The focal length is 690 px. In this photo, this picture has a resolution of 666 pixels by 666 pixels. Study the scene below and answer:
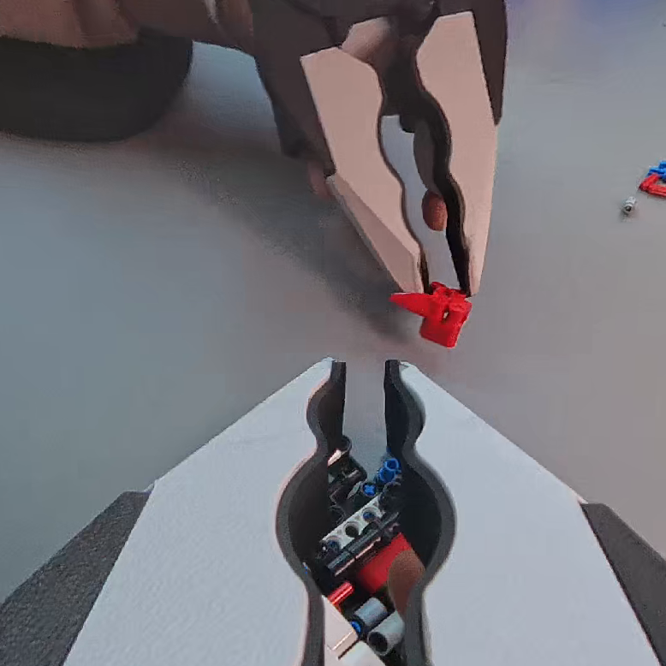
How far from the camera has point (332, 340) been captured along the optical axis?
288 mm

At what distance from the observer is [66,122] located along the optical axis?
1.088 feet

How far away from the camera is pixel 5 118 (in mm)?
330

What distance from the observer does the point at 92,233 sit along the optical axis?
304 mm

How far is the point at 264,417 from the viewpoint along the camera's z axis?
0.113 m

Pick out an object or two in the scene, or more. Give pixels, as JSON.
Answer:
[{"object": "car", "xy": [354, 535]}]
